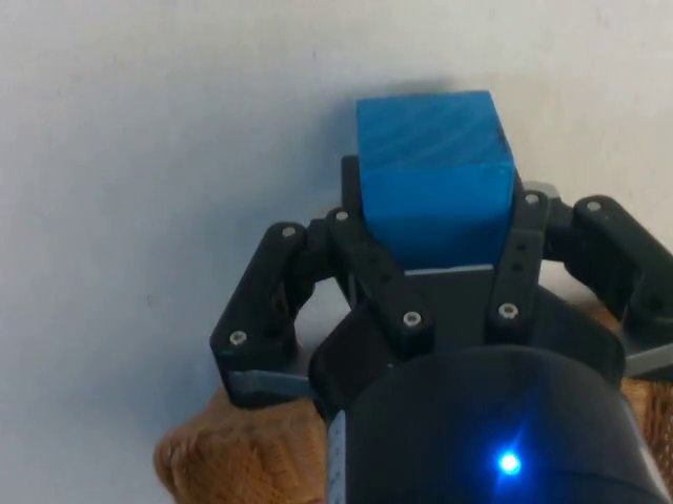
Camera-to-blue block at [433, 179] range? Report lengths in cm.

approx. 17.9 cm

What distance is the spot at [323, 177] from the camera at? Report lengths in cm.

approx. 28.3 cm

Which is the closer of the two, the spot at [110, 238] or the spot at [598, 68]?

the spot at [598, 68]

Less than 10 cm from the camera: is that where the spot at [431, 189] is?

no

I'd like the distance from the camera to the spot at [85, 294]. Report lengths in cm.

approx. 32.3 cm

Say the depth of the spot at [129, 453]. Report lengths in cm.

approx. 41.6 cm

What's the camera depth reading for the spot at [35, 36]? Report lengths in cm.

approx. 23.7 cm

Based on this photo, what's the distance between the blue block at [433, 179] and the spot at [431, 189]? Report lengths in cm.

approx. 0.3 cm

